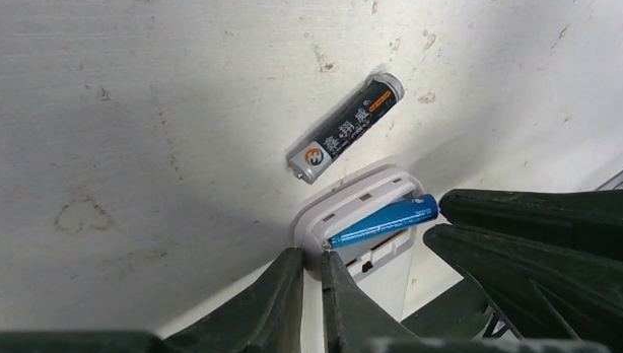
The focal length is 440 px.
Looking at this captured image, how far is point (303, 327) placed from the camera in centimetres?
17.6

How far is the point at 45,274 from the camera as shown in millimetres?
100

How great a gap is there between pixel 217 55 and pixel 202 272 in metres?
0.066

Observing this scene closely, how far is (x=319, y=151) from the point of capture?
129 millimetres

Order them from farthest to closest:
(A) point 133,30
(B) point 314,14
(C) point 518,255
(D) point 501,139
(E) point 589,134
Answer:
(E) point 589,134
(D) point 501,139
(C) point 518,255
(B) point 314,14
(A) point 133,30

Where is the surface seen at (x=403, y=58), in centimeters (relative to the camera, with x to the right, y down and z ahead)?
(3.0, -3.8, 14.5)

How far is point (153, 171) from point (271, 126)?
0.112 feet

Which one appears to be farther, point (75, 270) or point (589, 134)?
point (589, 134)

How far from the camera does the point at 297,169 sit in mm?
131

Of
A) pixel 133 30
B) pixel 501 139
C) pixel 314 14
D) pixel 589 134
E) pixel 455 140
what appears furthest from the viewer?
pixel 589 134

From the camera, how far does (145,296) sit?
0.123 metres

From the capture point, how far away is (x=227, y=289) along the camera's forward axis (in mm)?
145

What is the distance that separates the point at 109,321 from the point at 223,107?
66 mm

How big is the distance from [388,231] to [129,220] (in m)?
0.088

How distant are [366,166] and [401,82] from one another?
32 mm

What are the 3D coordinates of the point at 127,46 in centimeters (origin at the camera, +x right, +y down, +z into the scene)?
(-3.6, -2.5, 8.9)

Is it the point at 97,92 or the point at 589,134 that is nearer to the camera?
the point at 97,92

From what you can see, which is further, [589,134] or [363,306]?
[589,134]

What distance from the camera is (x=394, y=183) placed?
0.161m

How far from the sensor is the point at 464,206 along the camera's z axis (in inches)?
6.31

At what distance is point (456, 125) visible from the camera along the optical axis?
0.191 m

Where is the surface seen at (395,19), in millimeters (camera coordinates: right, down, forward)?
(25, -47, 134)

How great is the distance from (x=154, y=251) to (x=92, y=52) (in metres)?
0.054
